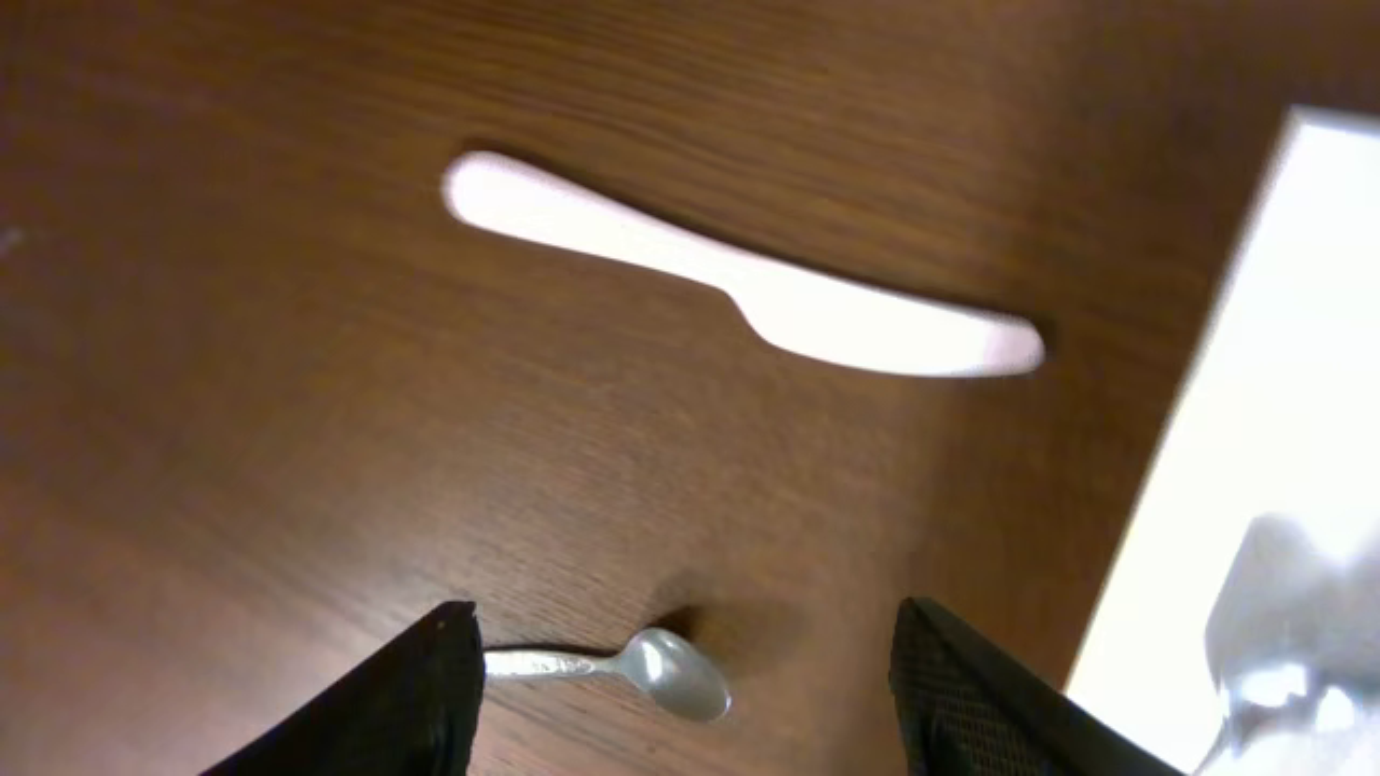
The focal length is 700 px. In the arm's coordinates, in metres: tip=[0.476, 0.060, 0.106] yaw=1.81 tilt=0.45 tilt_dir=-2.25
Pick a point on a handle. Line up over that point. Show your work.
Handle: pixel (505, 195)
Where the gripper would land: (797, 468)
Gap right in the image ≈ -0.091 m
Gap up in the image ≈ 0.080 m
Image right, in the arm's axes = (cos(yaw), sin(yaw)) = (cos(1.81), sin(1.81)) = (-0.237, 0.972)
Image up, in the arm's axes = (-sin(yaw), cos(yaw)) = (-0.972, -0.237)
Move = gap right × image right + gap up × image up = -0.091 × (-0.237, 0.972) + 0.080 × (-0.972, -0.237) = (-0.056, -0.107) m
Goal = tip + move = (0.476, 0.060) + (-0.056, -0.107) = (0.420, -0.047) m
Length of the move = √((-0.056)² + (-0.107)²) = 0.121 m
Lined up before moving (within 0.02 m)? 0.121 ≥ 0.02, so no
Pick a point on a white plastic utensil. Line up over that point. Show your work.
White plastic utensil: pixel (865, 326)
Where the gripper would land: (797, 468)
Gap right in the image ≈ 0.018 m
Gap up in the image ≈ 0.041 m
Image right, in the arm's axes = (cos(yaw), sin(yaw)) = (cos(1.81), sin(1.81)) = (-0.237, 0.972)
Image up, in the arm's axes = (-sin(yaw), cos(yaw)) = (-0.972, -0.237)
Move = gap right × image right + gap up × image up = 0.018 × (-0.237, 0.972) + 0.041 × (-0.972, -0.237) = (-0.044, 0.008) m
Goal = tip + move = (0.476, 0.060) + (-0.044, 0.008) = (0.432, 0.068) m
Length of the move = √((-0.044)² + 0.008²) = 0.045 m
Lined up before moving (within 0.02 m)? 0.045 ≥ 0.02, so no
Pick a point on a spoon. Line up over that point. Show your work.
Spoon: pixel (669, 669)
Where the gripper would land: (797, 468)
Gap right in the image ≈ -0.038 m
Gap up in the image ≈ -0.068 m
Image right, in the arm's axes = (cos(yaw), sin(yaw)) = (cos(1.81), sin(1.81)) = (-0.237, 0.972)
Image up, in the arm's axes = (-sin(yaw), cos(yaw)) = (-0.972, -0.237)
Move = gap right × image right + gap up × image up = -0.038 × (-0.237, 0.972) + (-0.068) × (-0.972, -0.237) = (0.075, -0.021) m
Goal = tip + move = (0.476, 0.060) + (0.075, -0.021) = (0.551, 0.039) m
Length of the move = √(0.075² + (-0.021)²) = 0.078 m
Lined up before moving (within 0.02 m)? 0.078 ≥ 0.02, so no
